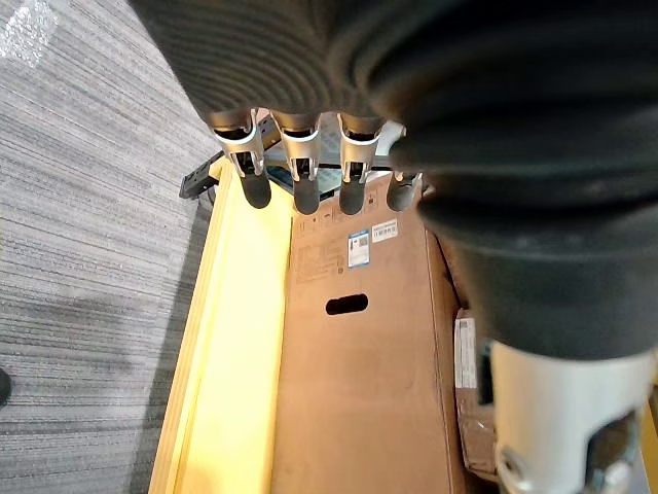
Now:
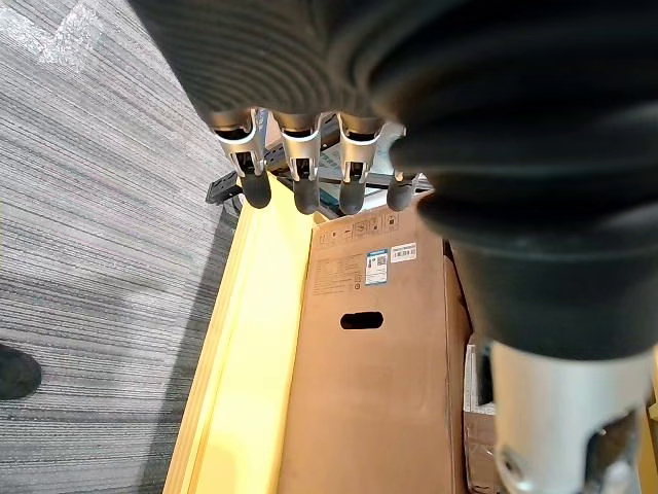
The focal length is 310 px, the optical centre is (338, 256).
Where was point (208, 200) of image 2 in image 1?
[181, 195]
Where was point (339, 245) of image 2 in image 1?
[320, 230]
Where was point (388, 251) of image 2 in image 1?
[369, 231]
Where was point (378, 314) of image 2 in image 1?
[363, 296]
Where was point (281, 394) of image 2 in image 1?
[269, 389]
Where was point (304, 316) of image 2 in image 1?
[289, 307]
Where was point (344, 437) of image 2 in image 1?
[336, 428]
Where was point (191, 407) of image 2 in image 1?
[171, 410]
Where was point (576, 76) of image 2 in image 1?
on the gripper
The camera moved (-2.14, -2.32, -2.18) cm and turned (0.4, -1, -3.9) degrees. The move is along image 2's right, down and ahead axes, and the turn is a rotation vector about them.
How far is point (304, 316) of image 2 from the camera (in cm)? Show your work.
In image 1: (289, 307)
Lens distortion: small
Corrected for the turn = (289, 307) rotated by (-0.4, 1, 3.9) degrees = (291, 306)
Disparity in x = 291 - 304 = -13 px
Pixels from centre = 291 - 338 = -47 px
Depth = (focal length * move right - pixels from centre * move ahead) / disparity = (310 * (-2.14) - (-47) * (-2.18)) / (-13) = (-663.4 - 102.46) / (-13) = -765.86 / (-13) = 58.9 cm
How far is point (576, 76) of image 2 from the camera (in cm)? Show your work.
In image 1: it moves with the camera, so can't triangulate
Estimated depth ~ 4.2 cm
